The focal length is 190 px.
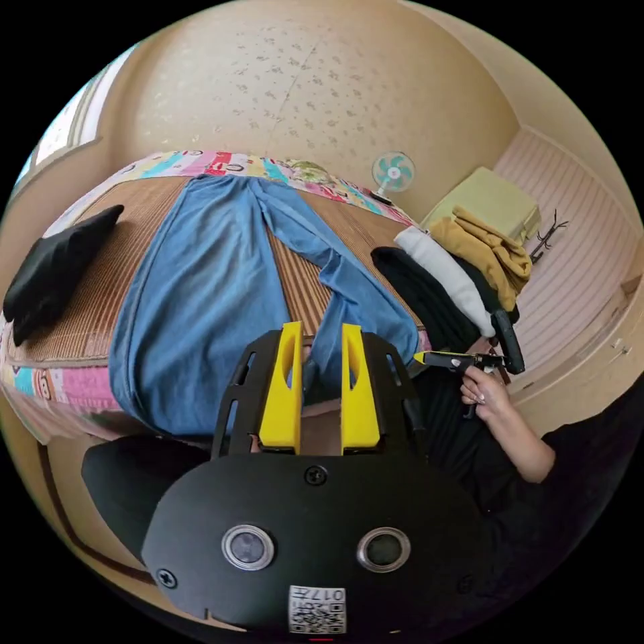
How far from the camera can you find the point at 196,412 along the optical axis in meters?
0.182

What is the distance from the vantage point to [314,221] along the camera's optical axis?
1.842ft

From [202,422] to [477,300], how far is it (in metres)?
0.588

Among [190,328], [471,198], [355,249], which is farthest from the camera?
[471,198]

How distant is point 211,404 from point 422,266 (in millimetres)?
544

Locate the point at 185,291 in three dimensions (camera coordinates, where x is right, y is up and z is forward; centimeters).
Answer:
(-21.4, 5.7, 24.4)

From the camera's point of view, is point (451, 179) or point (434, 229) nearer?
point (434, 229)

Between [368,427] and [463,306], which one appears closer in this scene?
[368,427]

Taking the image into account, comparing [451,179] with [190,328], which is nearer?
[190,328]

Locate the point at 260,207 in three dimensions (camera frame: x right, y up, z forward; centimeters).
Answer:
(-17.6, 33.5, 44.7)

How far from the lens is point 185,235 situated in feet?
1.001

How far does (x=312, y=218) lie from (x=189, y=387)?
596 millimetres

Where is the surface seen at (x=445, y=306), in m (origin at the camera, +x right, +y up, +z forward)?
(0.312, 0.057, 0.426)

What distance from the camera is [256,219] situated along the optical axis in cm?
40.7

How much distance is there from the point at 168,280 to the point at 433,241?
0.610 metres

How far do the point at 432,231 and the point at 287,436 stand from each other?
57.0 cm

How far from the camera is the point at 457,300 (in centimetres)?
40.3

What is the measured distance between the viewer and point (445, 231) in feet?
1.329

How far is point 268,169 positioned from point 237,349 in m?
1.166

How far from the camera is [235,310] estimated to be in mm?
257

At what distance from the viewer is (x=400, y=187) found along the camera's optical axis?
121.7 cm

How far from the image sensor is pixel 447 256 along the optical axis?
42.4 centimetres

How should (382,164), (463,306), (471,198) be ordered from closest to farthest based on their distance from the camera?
(463,306), (382,164), (471,198)
